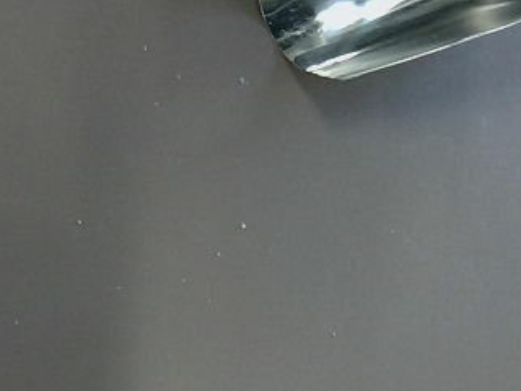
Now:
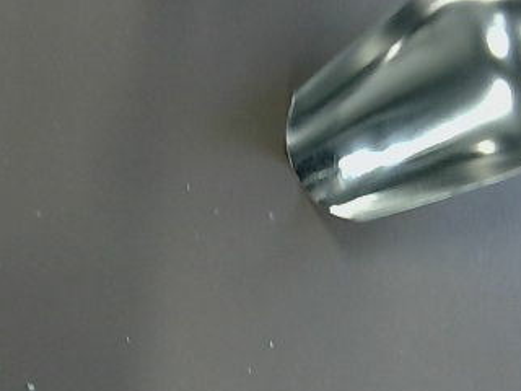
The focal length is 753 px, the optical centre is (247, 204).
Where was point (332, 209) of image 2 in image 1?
[312, 68]
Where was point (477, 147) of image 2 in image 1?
out of view
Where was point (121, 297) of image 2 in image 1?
[70, 174]
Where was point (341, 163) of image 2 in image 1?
[320, 16]
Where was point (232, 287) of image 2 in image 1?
[197, 162]
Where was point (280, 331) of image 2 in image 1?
[253, 211]
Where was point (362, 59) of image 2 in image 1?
out of view
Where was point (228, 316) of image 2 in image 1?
[194, 195]
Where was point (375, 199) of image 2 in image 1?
[360, 56]
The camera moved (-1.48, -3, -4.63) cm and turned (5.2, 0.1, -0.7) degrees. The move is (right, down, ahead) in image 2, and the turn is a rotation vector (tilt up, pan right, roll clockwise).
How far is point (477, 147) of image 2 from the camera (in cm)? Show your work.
Same point in image 1: out of view, so can't triangulate
Estimated depth ≈ 36.0 cm
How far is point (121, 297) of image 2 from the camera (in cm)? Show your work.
Same point in image 1: (70, 174)
Lens distortion: small
With the camera's turn undone = (70, 174) rotated by (-5.2, -0.1, 0.7) degrees = (69, 240)
Shift in y = 240 - 297 = -57 px
Pixels from centre = 240 - 204 = 36 px
Depth = (focal length × move down - pixels from centre × move ahead) / shift = (753 × (-3) - 36 × (-4.63)) / (-57) = (-2259 - (-166.68)) / (-57) = -2092.32 / (-57) = 36.7 cm
